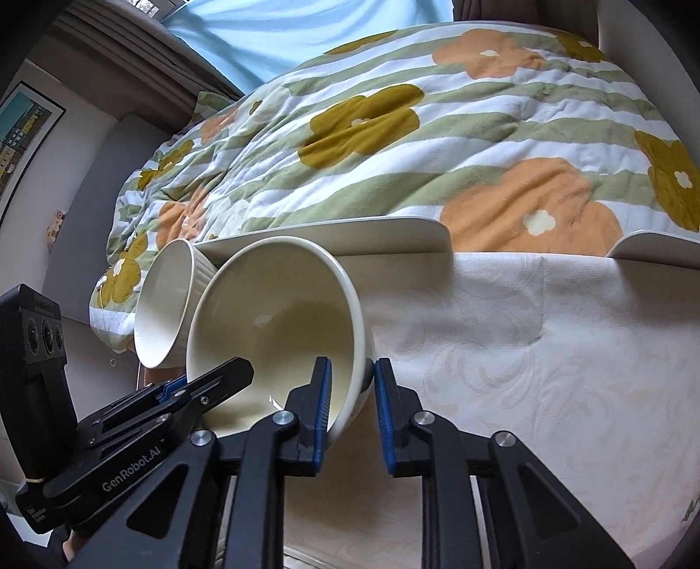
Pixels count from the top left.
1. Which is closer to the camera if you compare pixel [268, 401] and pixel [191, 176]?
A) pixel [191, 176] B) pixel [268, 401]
B)
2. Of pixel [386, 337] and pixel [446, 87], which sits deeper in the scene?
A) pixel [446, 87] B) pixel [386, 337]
A)
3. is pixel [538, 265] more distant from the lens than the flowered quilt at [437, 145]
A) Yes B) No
B)
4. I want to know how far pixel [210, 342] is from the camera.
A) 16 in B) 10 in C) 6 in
C)
